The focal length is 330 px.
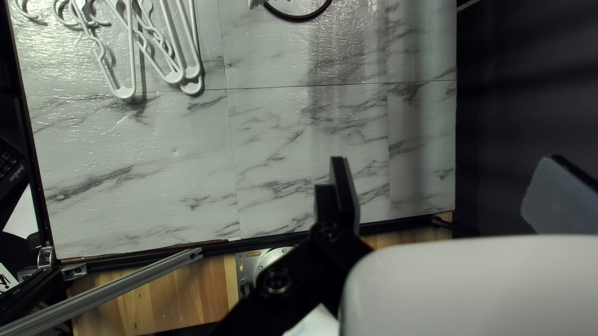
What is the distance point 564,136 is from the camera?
0.607 metres

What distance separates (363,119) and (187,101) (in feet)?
1.090

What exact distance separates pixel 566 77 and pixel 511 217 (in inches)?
12.17

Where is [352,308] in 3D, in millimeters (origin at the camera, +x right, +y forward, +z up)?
(11, 70, -29)

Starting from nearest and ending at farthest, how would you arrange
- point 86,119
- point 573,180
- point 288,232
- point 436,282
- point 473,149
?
point 436,282, point 573,180, point 86,119, point 288,232, point 473,149

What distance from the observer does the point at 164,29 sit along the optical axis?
1.819 feet

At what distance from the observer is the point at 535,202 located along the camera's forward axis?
0.142 metres

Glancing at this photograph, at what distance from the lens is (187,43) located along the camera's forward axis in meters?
0.564

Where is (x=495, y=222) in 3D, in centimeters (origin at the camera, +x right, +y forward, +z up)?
(46.6, 79.0, -12.2)

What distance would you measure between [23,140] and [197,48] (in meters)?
0.314

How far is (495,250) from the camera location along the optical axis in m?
0.074

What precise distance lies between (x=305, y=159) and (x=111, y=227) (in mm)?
365

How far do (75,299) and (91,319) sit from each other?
215 mm

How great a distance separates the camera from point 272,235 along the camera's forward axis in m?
0.641

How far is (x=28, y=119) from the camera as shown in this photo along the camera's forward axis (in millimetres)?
527

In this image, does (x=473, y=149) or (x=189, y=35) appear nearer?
(x=189, y=35)

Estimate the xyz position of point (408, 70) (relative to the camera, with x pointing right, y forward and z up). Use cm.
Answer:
(21.7, 66.2, 20.3)

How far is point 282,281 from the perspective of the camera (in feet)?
0.299

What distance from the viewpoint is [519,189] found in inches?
28.08

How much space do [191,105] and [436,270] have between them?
0.571 metres

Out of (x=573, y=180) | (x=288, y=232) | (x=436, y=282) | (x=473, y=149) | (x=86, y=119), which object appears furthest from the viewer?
(x=473, y=149)

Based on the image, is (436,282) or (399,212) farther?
(399,212)

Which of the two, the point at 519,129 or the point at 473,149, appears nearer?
the point at 519,129
